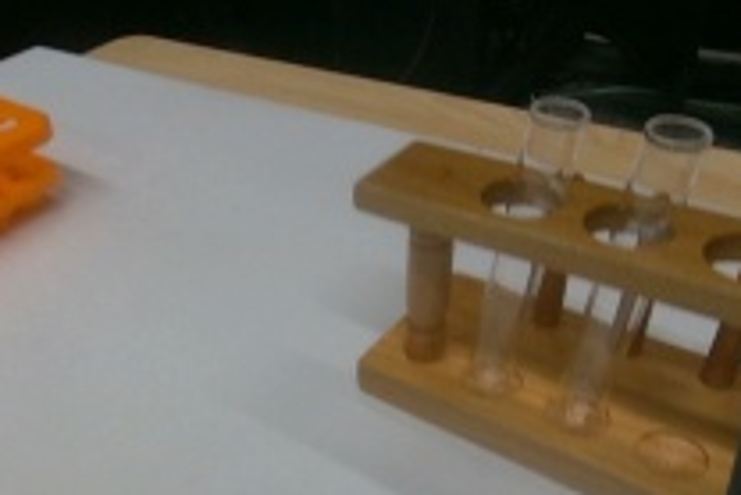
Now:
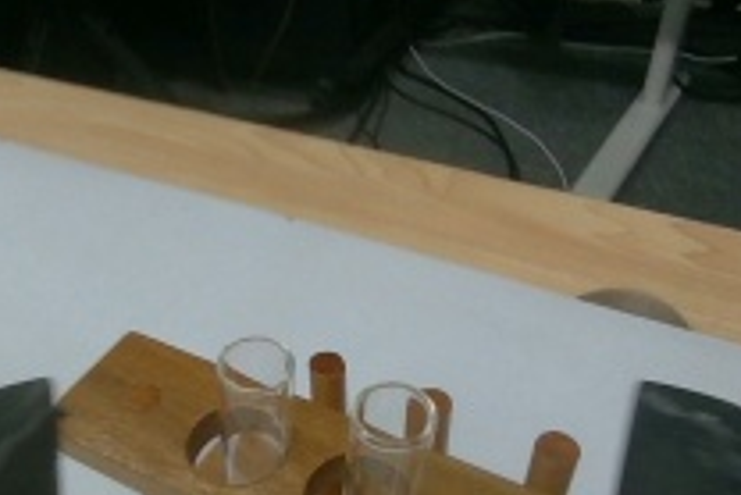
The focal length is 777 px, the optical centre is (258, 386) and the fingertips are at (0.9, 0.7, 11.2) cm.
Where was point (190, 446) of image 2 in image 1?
[484, 200]
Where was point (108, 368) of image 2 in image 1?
[404, 157]
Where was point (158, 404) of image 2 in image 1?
[450, 177]
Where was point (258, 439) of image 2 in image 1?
[536, 202]
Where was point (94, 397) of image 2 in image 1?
[397, 172]
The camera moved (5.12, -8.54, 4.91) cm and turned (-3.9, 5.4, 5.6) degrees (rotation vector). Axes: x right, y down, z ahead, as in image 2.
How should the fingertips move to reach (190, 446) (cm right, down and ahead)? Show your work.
Match in image 1: (484, 200)
Lens distortion: small
Corrected for the turn = (484, 200) rotated by (3.9, -5.4, -5.6) degrees = (389, 130)
Parallax in y = 130 - 446 = -316 px
Pixels from centre = 130 - 386 = -256 px
Depth = (focal length * move down - pixels from centre * move ahead) / parallax = (777 * (-8.54) - (-256) * 4.91) / (-316) = (-6635.58 - (-1256.96)) / (-316) = -5378.62 / (-316) = 17.0 cm
Right of the camera = (x - centre x) * depth / focal length = (190 - 258) * 17.0 / 777 = -1.5 cm
Down from the camera = (y - centre y) * depth / focal length = (446 - 386) * 17.0 / 777 = 1.3 cm
Offset = (right, down, depth) - fingertips = (-1.5, 1.3, 17.0) - (0.9, 0.7, 11.2) = (-2.4, 0.6, 5.8) cm
Would closing now pinch that exact spot? no
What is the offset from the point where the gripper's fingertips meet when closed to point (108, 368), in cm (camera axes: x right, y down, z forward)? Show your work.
Match in image 1: (404, 157)
Lens distortion: small
Corrected for the turn = (404, 157) rotated by (3.9, -5.4, -5.6) degrees = (306, 92)
Parallax in y = 92 - 368 = -276 px
Pixels from centre = 92 - 386 = -294 px
Depth = (focal length * move down - pixels from centre * move ahead) / parallax = (777 * (-8.54) - (-294) * 4.91) / (-276) = (-6635.58 - (-1443.54)) / (-276) = -5192.04 / (-276) = 18.8 cm
Right of the camera = (x - centre x) * depth / focal length = (108 - 258) * 18.8 / 777 = -3.6 cm
Down from the camera = (y - centre y) * depth / focal length = (368 - 386) * 18.8 / 777 = -0.4 cm
Offset = (right, down, depth) - fingertips = (-3.6, -0.4, 18.8) - (0.9, 0.7, 11.2) = (-4.5, -1.1, 7.6) cm
Would closing now pinch that exact spot? no
